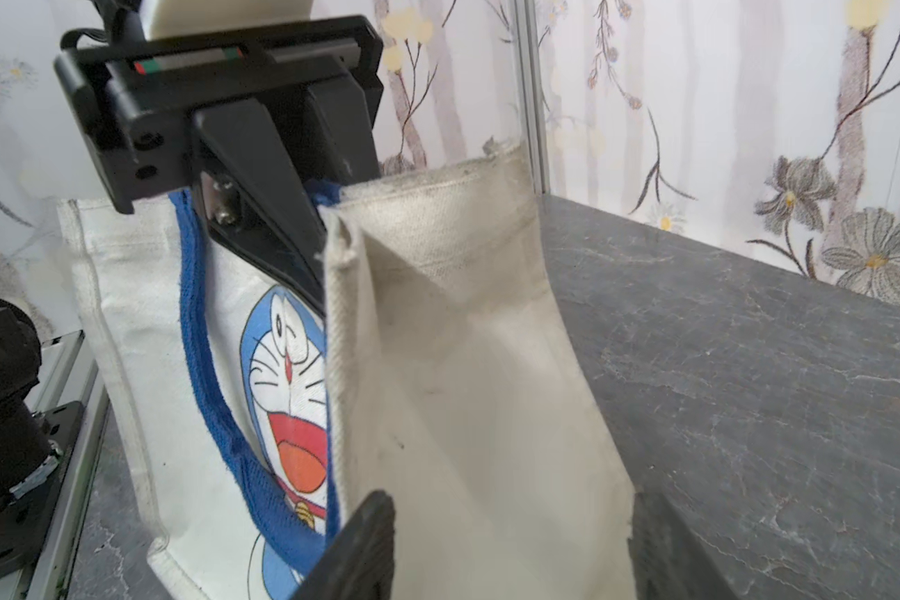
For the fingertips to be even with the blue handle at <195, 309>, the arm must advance 11 centimeters.
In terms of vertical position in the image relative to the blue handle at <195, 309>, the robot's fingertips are further down.
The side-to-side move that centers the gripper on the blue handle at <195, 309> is 14 centimeters left.
